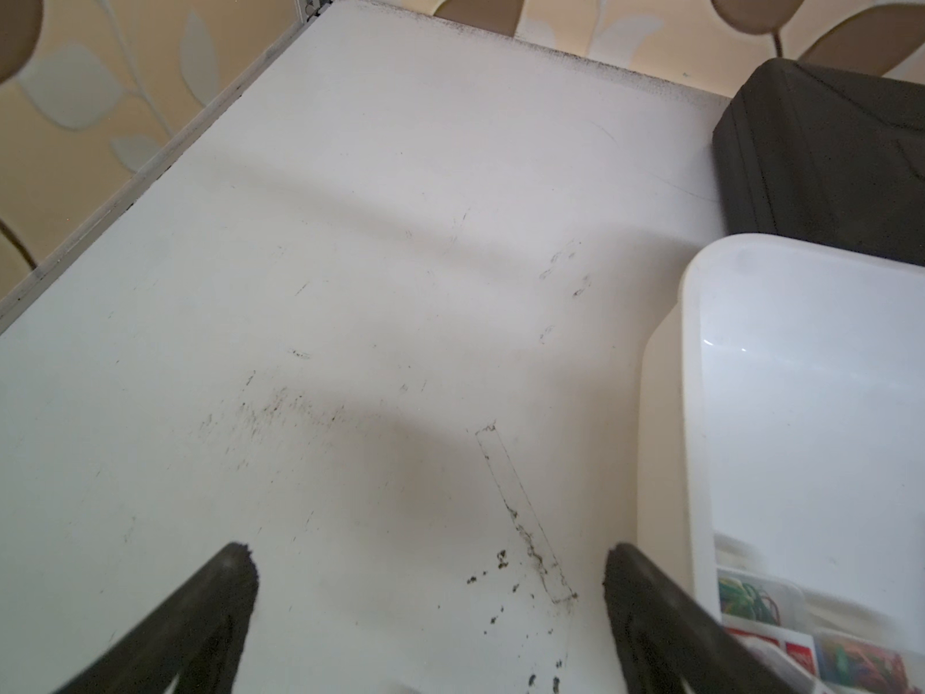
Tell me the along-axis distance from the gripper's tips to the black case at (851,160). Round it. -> 0.19 metres
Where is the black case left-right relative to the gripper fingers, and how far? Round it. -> 0.25 metres to the right
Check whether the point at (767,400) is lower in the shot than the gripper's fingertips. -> No
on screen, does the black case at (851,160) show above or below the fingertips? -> Above
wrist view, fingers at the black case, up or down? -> Up
